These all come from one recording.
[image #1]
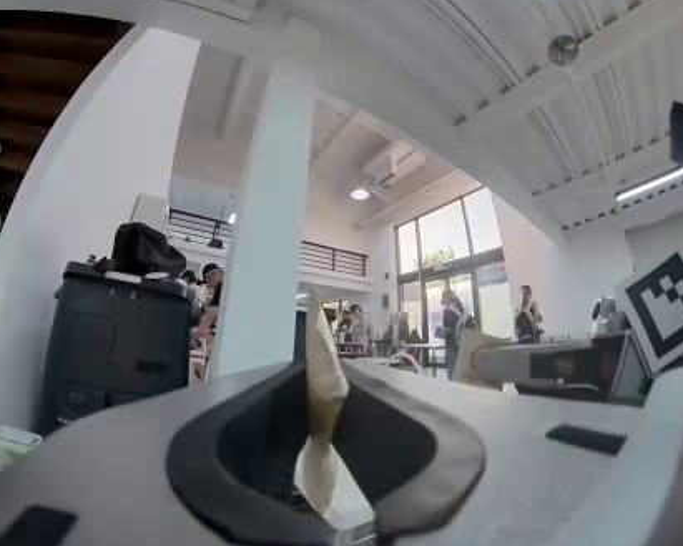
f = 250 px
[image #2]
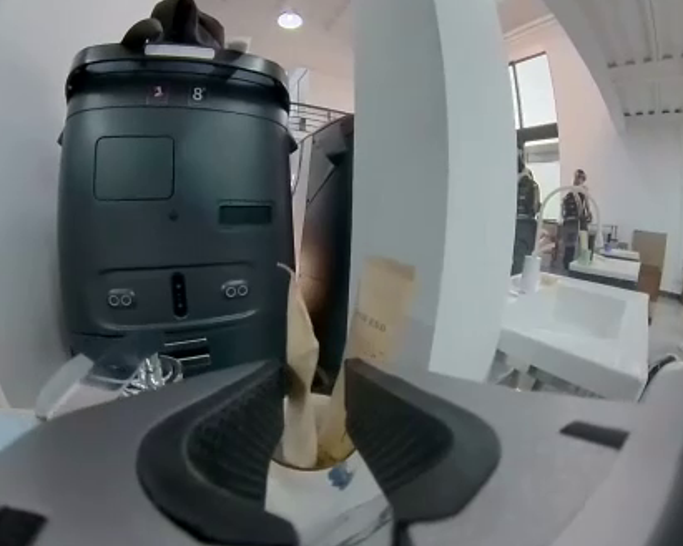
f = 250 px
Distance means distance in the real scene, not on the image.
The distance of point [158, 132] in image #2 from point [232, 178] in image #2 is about 0.17m.
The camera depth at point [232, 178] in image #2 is 0.44m.
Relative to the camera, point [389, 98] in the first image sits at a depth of 1.51m.
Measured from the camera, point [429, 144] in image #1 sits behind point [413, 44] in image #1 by 0.65m.
